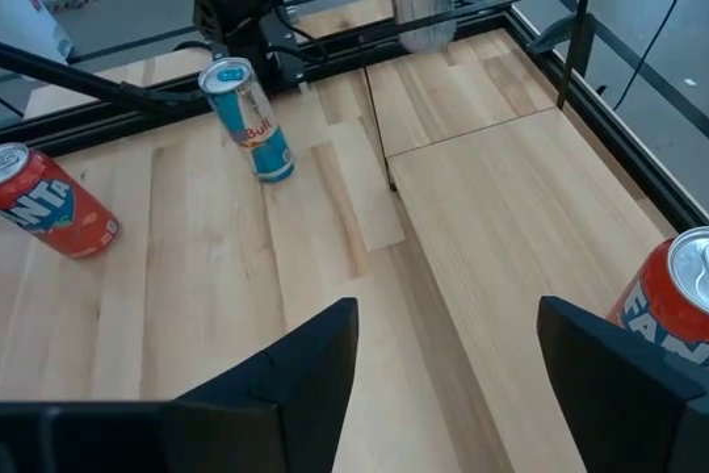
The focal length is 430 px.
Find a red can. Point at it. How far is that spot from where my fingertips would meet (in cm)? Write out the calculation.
Where the fingertips would meet: at (455, 311), depth ~ 10.9 cm
Red can: at (43, 201), depth ~ 40.0 cm
Ahead = object depth - fingertip depth = 40.0 - 10.9 = 29.1 cm
Right of the fingertips ~ -36.3 cm
Down from the fingertips ~ -5.4 cm
Distance = sqrt(ahead**2 + right**2 + down**2) = sqrt(29.1**2 + (-36.3)**2 + (-5.4)**2) = 46.8 cm
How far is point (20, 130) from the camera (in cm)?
58.2
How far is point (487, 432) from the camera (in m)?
0.333
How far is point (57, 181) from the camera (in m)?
0.409
